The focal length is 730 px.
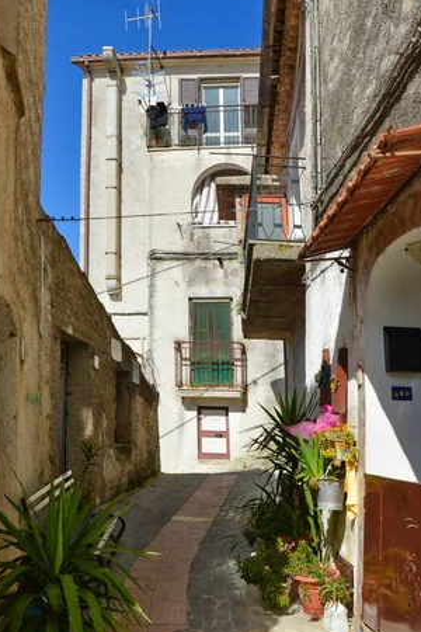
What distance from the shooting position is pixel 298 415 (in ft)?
24.9

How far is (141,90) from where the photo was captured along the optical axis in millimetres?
21829

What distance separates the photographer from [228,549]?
809cm

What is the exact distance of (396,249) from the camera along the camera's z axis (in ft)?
16.9

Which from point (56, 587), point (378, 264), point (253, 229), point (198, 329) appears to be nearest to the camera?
point (56, 587)

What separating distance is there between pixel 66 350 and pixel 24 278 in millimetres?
3243

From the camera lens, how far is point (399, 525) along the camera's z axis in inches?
182

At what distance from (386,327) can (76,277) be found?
4.49m

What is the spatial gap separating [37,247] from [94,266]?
14.4m

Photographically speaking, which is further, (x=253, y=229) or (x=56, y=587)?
(x=253, y=229)

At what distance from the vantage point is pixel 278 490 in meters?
7.29

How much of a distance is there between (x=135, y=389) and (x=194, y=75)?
12200mm

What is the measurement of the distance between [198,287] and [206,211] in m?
2.48

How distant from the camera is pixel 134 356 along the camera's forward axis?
13552mm

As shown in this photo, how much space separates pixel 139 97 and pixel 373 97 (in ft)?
56.6

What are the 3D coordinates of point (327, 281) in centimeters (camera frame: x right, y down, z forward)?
(121, -35, 748)

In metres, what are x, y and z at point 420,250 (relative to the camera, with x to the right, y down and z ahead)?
(1.51, -0.47, 5.22)

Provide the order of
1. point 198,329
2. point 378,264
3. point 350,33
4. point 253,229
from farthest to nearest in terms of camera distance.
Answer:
point 198,329 > point 253,229 > point 350,33 > point 378,264

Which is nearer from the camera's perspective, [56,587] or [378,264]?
[56,587]

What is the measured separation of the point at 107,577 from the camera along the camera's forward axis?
3.83m

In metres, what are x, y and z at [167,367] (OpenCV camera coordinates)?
(-1.19, 1.42, 20.21)

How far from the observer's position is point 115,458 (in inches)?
443

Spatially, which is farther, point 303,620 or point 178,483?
point 178,483
